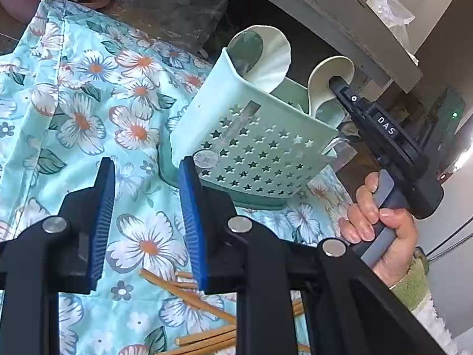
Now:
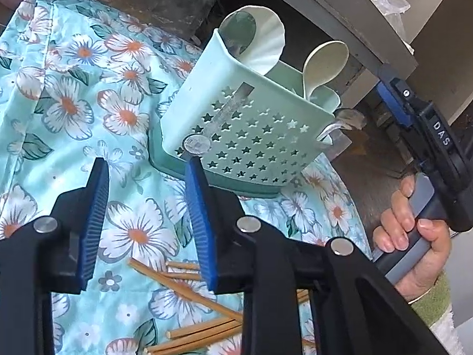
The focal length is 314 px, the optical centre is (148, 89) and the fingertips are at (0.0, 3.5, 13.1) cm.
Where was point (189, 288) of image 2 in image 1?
[198, 297]
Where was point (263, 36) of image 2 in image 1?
[270, 54]
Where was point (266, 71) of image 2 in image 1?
[272, 89]
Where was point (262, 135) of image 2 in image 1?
[268, 151]
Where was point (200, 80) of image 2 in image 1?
[209, 98]
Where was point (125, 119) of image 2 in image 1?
[136, 134]
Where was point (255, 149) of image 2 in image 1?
[261, 163]
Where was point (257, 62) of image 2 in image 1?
[264, 80]
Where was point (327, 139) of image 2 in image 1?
[332, 152]
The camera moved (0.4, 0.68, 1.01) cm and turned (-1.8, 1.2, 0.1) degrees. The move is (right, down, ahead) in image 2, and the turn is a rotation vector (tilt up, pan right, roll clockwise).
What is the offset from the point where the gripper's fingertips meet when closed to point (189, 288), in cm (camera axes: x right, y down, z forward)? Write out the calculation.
In image 1: (198, 297)
Lens distortion: too large to triangulate
Depth ≈ 22.0 cm
Right of the camera ≈ 3.4 cm
Down from the camera ≈ 16.4 cm
Offset = (right, down, depth) - fingertips = (3.4, 16.4, 22.0) - (0.0, 3.5, 13.1) = (3.4, 12.9, 8.9) cm
Is that point where the fingertips would close? no
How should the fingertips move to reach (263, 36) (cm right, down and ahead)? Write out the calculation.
In image 1: (270, 54)
Lens distortion: small
Corrected for the turn = (270, 54) rotated by (1.8, -1.2, -0.1) degrees = (263, 44)
Shift in y = 44 - 36 = 8 px, too small to triangulate
Depth ≈ 27.8 cm
Right of the camera ≈ 10.9 cm
Down from the camera ≈ -5.0 cm
Offset = (right, down, depth) - fingertips = (10.9, -5.0, 27.8) - (0.0, 3.5, 13.1) = (10.9, -8.5, 14.7) cm
Is that point where the fingertips would close? no
